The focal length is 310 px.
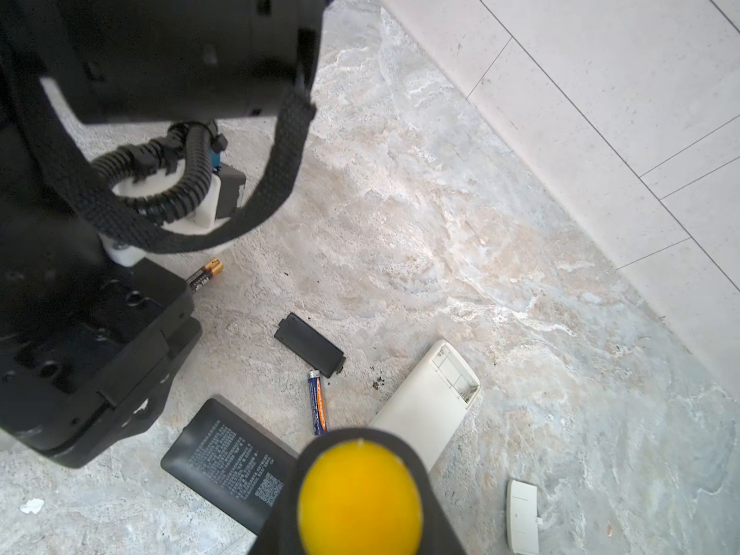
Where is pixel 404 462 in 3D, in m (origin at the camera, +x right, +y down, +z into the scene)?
(0.009, 0.047, 0.082)

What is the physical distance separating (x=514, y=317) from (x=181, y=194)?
1.103ft

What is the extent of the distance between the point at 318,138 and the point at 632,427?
45.8 centimetres

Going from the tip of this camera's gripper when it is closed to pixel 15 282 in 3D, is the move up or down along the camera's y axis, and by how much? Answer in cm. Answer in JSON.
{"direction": "up", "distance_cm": 5.6}

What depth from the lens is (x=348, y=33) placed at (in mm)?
421

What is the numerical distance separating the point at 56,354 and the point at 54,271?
0.083 ft

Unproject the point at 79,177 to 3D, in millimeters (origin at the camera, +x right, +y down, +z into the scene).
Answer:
(-83, -27, 85)

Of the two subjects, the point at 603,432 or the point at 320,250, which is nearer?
the point at 320,250

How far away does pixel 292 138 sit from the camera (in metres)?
0.09

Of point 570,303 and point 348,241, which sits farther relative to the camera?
point 570,303

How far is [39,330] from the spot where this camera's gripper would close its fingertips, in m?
0.11

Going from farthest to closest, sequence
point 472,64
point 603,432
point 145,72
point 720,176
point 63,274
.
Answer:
point 472,64
point 720,176
point 603,432
point 63,274
point 145,72

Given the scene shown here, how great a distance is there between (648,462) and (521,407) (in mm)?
178

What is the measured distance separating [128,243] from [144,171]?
0.05m

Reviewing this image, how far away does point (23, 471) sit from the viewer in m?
0.15

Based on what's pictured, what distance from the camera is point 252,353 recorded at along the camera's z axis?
222 millimetres

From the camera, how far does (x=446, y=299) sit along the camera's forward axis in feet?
1.05

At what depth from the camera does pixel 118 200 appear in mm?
92

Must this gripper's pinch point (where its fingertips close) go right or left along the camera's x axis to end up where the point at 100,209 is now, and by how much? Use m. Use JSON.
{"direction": "left", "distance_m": 0.072}

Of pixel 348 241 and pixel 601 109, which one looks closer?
pixel 348 241

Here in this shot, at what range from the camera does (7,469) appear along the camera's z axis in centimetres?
14.7

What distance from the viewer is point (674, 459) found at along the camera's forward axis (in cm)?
37.3

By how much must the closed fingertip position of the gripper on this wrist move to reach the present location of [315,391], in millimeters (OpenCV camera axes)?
(-33, 22, 131)

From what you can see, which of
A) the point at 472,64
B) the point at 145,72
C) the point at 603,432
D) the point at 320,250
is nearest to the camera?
the point at 145,72

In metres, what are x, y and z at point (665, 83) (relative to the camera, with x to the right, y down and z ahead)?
(0.325, -0.199, 0.387)

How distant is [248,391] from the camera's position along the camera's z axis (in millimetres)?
211

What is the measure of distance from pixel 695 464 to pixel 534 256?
0.29 metres
